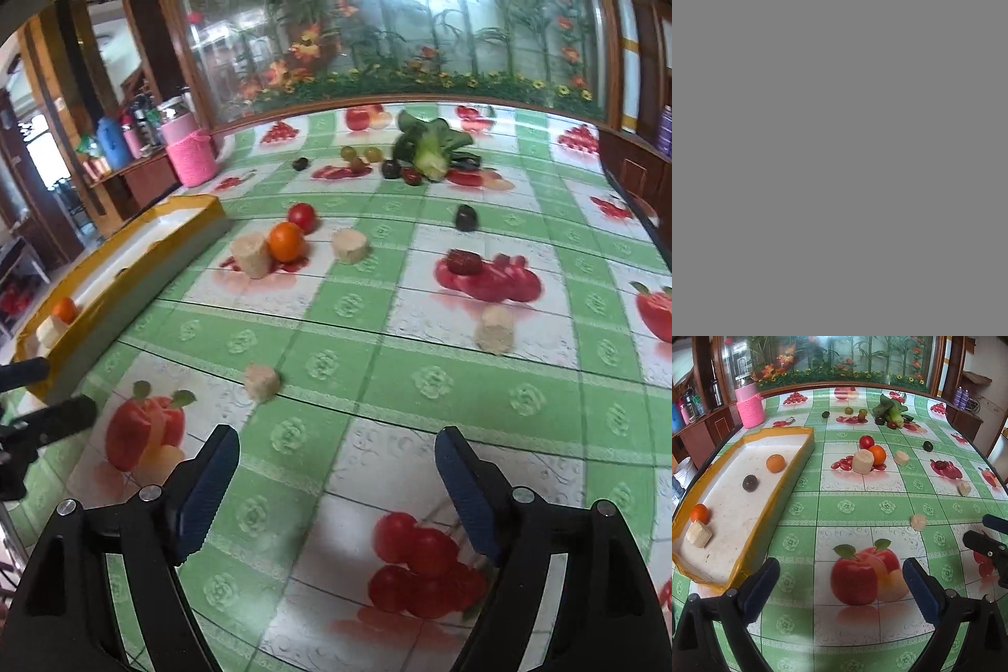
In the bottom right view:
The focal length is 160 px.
Prompt: With the spot at pixel <753, 551> as zero, what's the depth of the spot at pixel <910, 444>?
Response: about 194 mm

Prompt: How far is the yellow-rimmed white tray at <802, 460> from where the picture was taken?
Response: about 236 mm

Prompt: How far is the yellow-rimmed white tray at <802, 460> to the spot at pixel <817, 588>?
Response: about 182 mm

